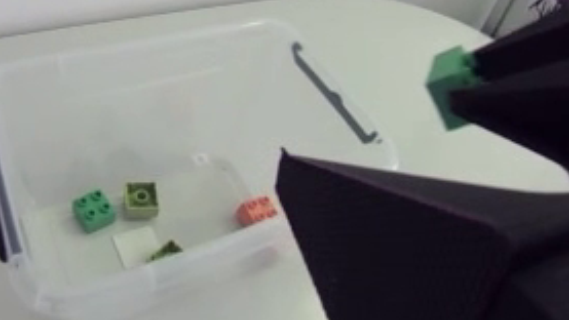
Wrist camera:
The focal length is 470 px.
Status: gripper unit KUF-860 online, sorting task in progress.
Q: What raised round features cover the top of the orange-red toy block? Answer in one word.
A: Studs
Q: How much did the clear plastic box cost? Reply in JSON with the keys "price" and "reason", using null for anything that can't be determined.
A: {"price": null, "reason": "The photo doesn't show what it cost."}
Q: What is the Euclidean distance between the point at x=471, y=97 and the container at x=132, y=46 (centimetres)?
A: The segment joining the point at x=471, y=97 and the container at x=132, y=46 has a length of 26 cm.
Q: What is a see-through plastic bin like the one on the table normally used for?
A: Storing things
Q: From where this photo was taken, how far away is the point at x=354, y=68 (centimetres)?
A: Looking through the camera, the point at x=354, y=68 is about 72 cm away.
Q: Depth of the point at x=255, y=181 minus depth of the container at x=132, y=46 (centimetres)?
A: Along the viewing axis, the point at x=255, y=181 lies beyond the container at x=132, y=46 by 18 cm.
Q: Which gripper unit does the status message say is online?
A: Unit KUF-860
